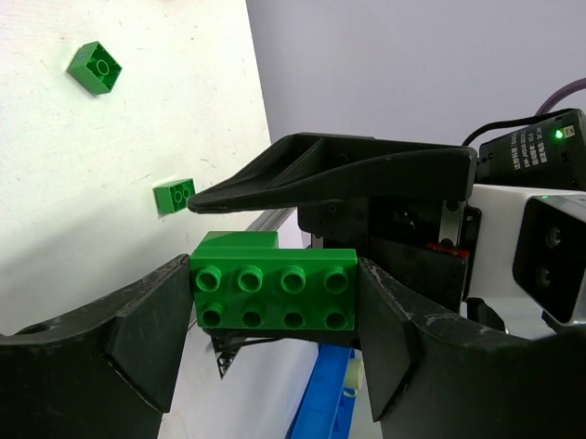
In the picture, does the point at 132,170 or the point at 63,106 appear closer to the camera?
the point at 63,106

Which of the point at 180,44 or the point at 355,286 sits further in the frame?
the point at 180,44

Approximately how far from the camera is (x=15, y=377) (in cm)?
5.1

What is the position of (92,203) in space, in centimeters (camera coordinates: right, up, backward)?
(-19.1, 1.5, -34.1)

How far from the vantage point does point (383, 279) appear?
0.113m

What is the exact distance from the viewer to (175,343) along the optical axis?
120 millimetres

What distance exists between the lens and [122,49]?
37.5cm

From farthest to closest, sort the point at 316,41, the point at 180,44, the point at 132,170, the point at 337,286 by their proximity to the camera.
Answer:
the point at 316,41
the point at 180,44
the point at 132,170
the point at 337,286

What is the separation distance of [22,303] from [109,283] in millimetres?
84

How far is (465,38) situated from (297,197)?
59.7 centimetres

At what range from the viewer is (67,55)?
1.040 feet

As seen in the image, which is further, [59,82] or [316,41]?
[316,41]

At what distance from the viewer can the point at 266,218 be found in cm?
70.6

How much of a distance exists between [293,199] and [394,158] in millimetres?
46

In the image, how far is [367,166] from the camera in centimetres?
15.9

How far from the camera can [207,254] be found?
13.9 cm

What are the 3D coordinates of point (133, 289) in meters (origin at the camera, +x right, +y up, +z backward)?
(-0.046, -0.020, -0.102)

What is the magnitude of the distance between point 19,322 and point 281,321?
0.256 m

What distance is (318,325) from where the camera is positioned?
0.469ft

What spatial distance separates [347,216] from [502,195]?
76mm

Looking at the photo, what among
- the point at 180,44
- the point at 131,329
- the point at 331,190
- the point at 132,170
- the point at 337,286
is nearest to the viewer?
the point at 131,329

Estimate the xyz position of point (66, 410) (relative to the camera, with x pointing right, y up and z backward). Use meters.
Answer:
(-0.041, -0.035, -0.064)

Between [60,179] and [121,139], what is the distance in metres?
0.082
